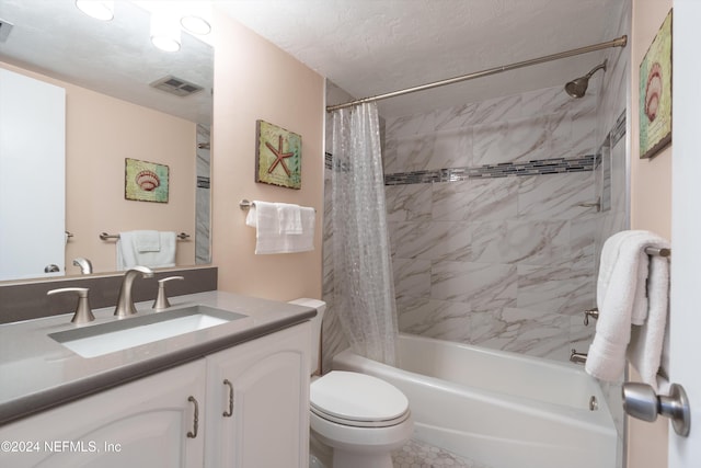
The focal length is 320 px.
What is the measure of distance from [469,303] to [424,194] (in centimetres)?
96

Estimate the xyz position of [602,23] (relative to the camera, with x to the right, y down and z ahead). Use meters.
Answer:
(1.23, -1.02, 1.54)

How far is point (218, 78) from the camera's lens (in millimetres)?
1503

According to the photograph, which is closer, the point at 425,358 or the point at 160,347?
the point at 160,347

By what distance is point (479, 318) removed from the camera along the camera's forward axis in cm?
245

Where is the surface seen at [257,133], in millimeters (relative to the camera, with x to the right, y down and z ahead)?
(-490, -533, 1676)

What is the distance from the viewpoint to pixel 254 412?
3.11ft

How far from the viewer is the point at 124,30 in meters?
1.23

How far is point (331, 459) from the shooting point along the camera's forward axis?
5.52 ft

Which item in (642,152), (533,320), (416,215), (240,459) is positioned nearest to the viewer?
(240,459)

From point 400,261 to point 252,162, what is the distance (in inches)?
64.6

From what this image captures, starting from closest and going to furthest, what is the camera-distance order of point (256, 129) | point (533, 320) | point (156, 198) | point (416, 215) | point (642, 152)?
point (642, 152) < point (156, 198) < point (256, 129) < point (533, 320) < point (416, 215)

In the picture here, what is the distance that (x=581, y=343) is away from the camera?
2.14 m

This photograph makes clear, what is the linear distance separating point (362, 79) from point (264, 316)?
176cm

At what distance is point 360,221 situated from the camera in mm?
2104

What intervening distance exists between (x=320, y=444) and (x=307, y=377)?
87 centimetres

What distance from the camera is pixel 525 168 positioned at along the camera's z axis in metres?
2.32

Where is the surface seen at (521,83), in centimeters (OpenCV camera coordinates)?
(117, -102, 216)

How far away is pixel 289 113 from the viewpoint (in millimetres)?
1879

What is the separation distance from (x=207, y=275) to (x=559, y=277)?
2.25m

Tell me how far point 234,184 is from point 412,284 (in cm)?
176

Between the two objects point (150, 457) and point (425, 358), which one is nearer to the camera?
point (150, 457)
